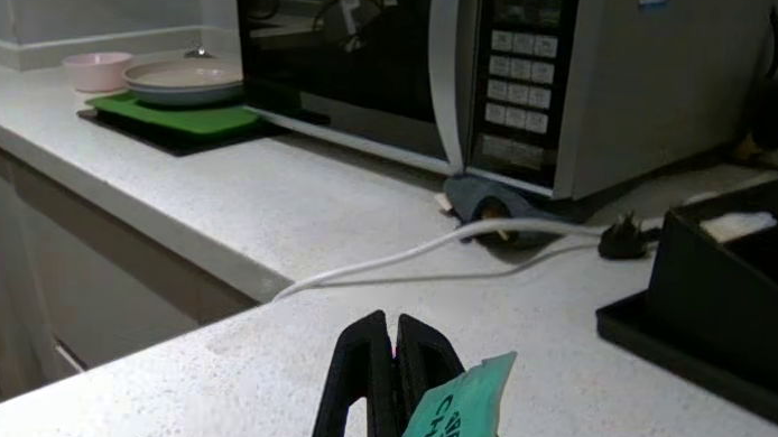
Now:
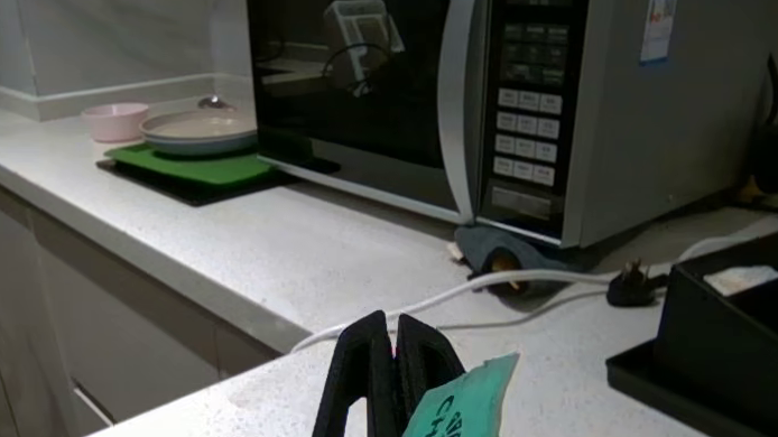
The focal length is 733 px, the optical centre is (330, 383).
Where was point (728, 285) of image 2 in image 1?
[723, 231]
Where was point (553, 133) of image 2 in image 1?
[547, 78]
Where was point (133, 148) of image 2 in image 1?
[117, 97]
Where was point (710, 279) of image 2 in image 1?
[705, 225]
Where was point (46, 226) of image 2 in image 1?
[26, 178]
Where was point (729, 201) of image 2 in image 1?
[725, 157]
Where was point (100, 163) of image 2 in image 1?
[82, 112]
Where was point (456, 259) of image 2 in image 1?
[445, 210]
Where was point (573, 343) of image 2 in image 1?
[562, 294]
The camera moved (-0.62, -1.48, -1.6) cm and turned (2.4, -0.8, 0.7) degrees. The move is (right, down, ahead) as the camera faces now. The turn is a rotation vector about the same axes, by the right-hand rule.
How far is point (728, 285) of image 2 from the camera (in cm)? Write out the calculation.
In image 1: (723, 231)
Lens distortion: small
Without the rotation = (723, 231) rotated by (-2.4, 0.8, -0.7) degrees = (731, 257)
Shift in y = 257 - 285 = -28 px
Pixels from centre = 257 - 383 = -126 px
Depth = (focal length · move down - pixels from centre · move ahead) / shift = (733 · (-1.48) - (-126) · (-1.6)) / (-28) = (-1084.84 - 201.6) / (-28) = -1286.44 / (-28) = 45.9 cm
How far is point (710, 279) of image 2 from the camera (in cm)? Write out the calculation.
In image 1: (705, 225)
Lens distortion: small
Without the rotation = (705, 225) rotated by (-2.4, 0.8, -0.7) degrees = (713, 251)
Shift in y = 251 - 279 = -28 px
Pixels from centre = 251 - 383 = -132 px
Depth = (focal length · move down - pixels from centre · move ahead) / shift = (733 · (-1.48) - (-132) · (-1.6)) / (-28) = (-1084.84 - 211.2) / (-28) = -1296.04 / (-28) = 46.3 cm
